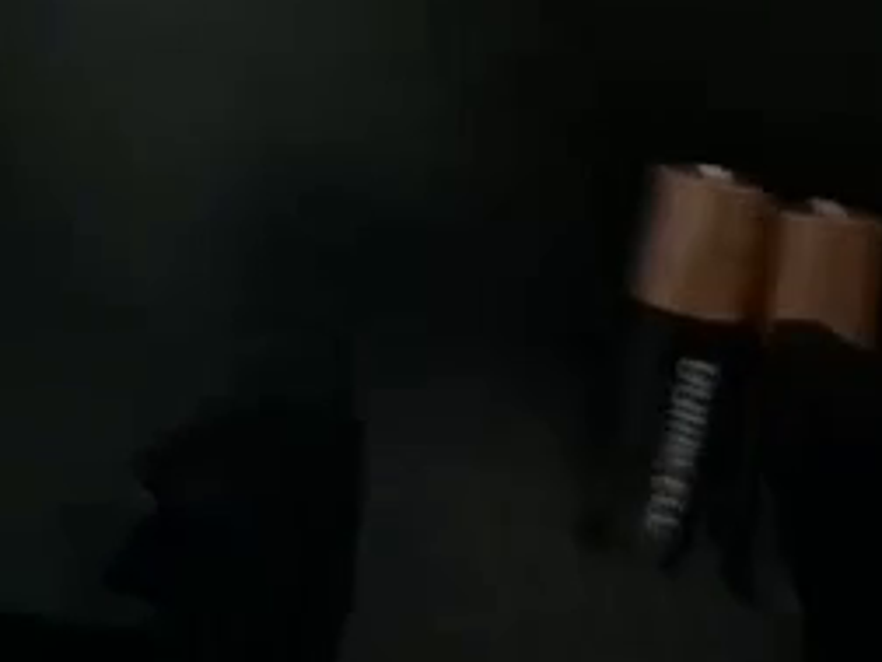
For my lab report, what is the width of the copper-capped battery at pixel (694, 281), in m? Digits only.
0.013
